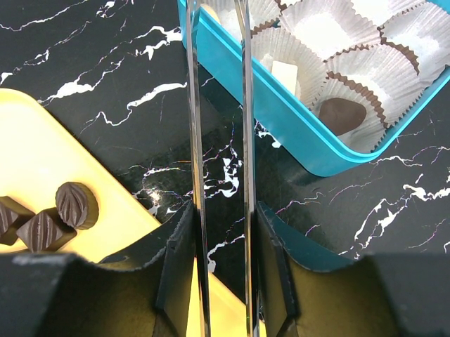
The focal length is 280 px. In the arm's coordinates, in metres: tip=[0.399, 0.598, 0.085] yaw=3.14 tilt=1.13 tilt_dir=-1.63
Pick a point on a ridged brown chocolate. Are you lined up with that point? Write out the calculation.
Ridged brown chocolate: pixel (77, 205)
Going straight down, the gripper lands at: (217, 217)
Error right in the image ≈ -0.098 m
Error up in the image ≈ 0.008 m
Image right, in the arm's axes = (cos(yaw), sin(yaw)) = (cos(3.14), sin(3.14)) = (-1.000, 0.002)
Image up, in the arm's axes = (-sin(yaw), cos(yaw)) = (-0.002, -1.000)
Move = error right × image right + error up × image up = -0.098 × (-1.000, 0.002) + 0.008 × (-0.002, -1.000) = (0.098, -0.008) m
Goal = tip + move = (0.399, 0.598) + (0.098, -0.008) = (0.497, 0.590) m
Distance to move = √(0.098² + (-0.008)²) = 0.098 m
Lined up (within 0.02 m)? 0.098 ≥ 0.02, so no
